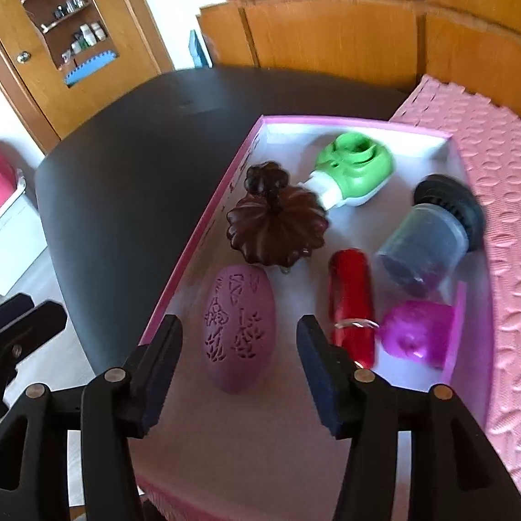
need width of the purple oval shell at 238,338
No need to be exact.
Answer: 4 cm.
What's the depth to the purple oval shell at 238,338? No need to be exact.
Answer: 14 cm.
